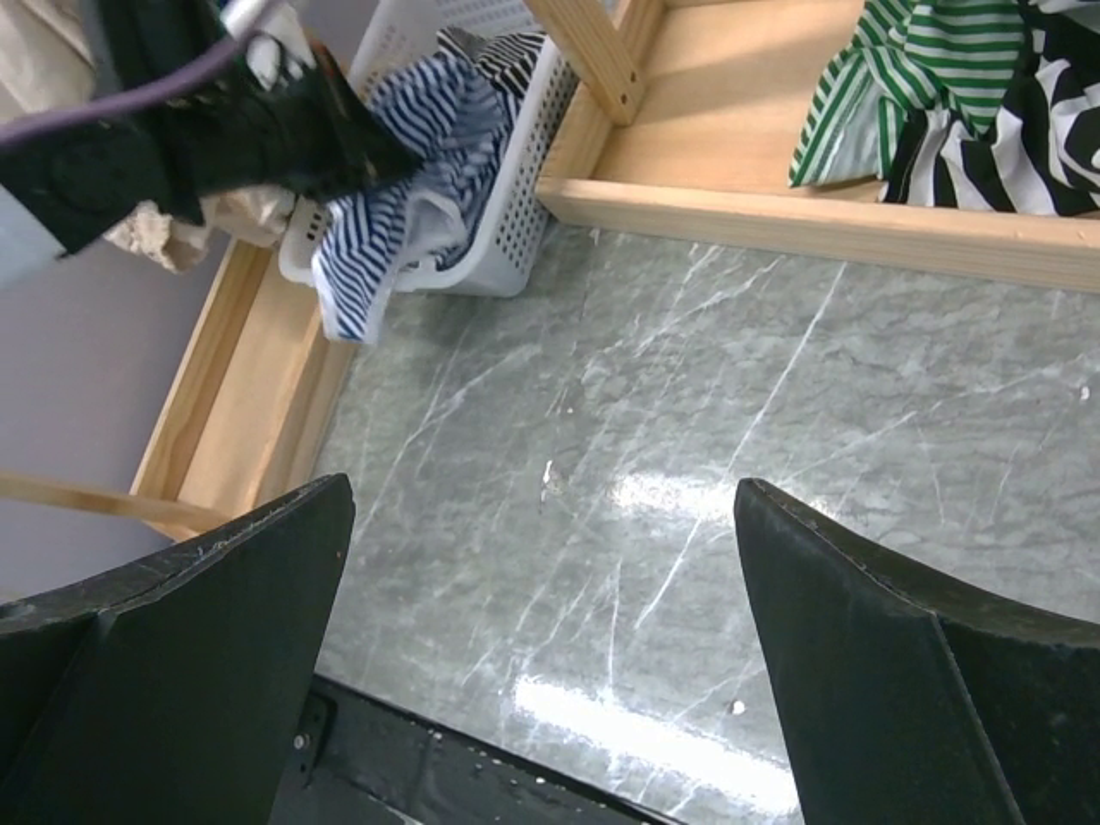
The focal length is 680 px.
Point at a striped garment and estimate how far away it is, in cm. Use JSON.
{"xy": [946, 52], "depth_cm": 36.9}
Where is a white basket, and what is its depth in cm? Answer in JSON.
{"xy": [403, 30], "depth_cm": 70.3}
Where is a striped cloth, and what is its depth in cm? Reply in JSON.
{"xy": [452, 103], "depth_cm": 51.5}
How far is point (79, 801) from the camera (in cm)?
7.1
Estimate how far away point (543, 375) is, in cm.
56.6
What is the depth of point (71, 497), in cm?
60.7
